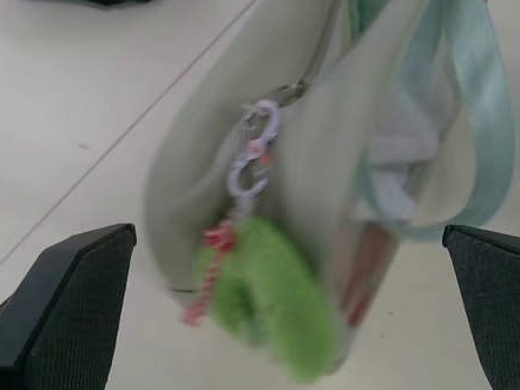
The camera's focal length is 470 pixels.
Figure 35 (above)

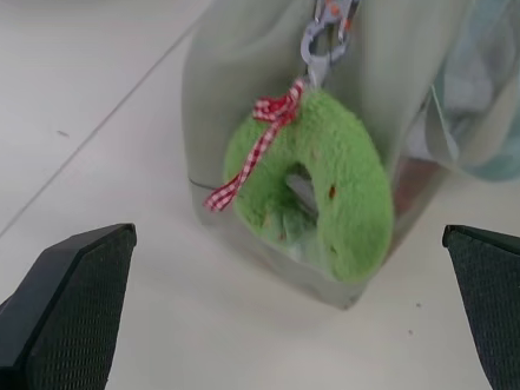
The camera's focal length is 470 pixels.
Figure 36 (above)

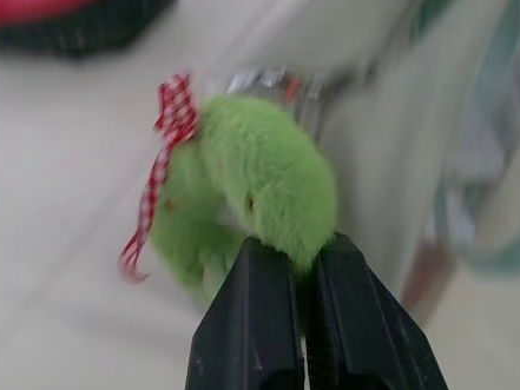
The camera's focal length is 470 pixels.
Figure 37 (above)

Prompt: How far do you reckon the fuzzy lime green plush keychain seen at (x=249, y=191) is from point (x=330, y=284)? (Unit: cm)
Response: Around 2.3 cm.

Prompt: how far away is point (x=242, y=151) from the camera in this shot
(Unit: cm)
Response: Around 8.7 cm.

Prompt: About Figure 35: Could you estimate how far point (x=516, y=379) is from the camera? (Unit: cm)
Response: Around 7.5 cm.

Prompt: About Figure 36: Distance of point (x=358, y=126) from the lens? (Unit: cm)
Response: Around 13.8 cm.

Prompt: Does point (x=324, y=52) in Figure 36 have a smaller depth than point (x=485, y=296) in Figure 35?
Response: No.

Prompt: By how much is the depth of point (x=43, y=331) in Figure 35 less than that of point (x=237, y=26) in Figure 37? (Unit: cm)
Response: 36.1 cm.

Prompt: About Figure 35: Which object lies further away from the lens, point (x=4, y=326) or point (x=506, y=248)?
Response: Point (x=506, y=248).

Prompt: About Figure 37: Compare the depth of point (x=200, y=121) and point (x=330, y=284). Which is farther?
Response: Point (x=200, y=121).

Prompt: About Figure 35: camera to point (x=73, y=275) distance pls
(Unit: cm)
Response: Around 7.1 cm.

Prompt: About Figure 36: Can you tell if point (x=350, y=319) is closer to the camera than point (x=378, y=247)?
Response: No.

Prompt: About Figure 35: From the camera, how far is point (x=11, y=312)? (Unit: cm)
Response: Around 6.3 cm.

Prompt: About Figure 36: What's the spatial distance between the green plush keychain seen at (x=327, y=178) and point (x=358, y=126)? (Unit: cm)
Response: Around 1.8 cm.

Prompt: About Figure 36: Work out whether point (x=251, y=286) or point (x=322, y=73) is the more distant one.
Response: Point (x=251, y=286).

